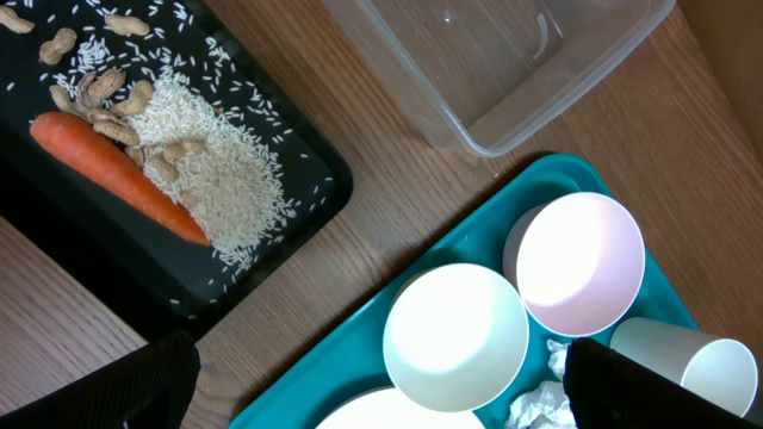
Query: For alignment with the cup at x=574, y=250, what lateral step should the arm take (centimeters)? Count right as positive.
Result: 17.2
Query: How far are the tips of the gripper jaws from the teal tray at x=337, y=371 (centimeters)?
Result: 25.8
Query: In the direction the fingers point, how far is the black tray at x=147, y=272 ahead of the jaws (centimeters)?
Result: 17.5
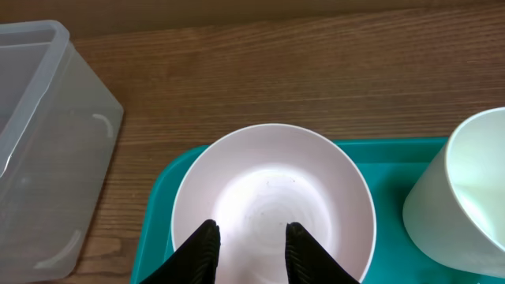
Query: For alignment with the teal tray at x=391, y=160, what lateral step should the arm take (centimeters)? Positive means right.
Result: 10.9
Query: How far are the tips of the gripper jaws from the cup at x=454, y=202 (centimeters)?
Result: 8.6
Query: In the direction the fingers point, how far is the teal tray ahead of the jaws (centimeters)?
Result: 10.2
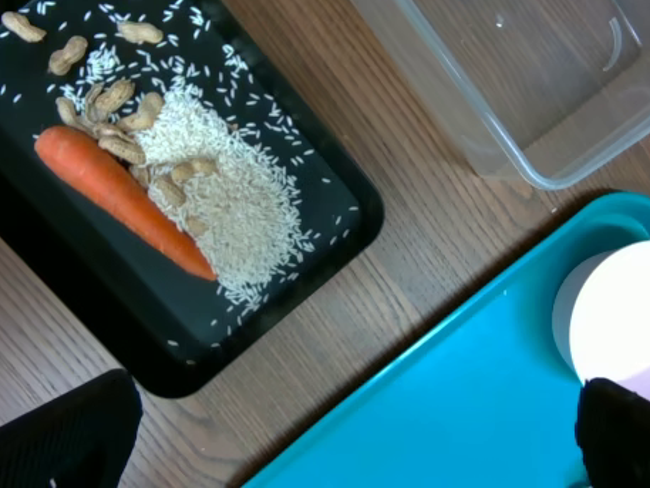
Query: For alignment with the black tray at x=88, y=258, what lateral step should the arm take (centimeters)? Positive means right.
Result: -18.1
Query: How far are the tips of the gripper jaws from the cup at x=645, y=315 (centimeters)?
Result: 31.6
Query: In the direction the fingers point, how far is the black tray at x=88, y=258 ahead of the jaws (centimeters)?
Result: 19.6
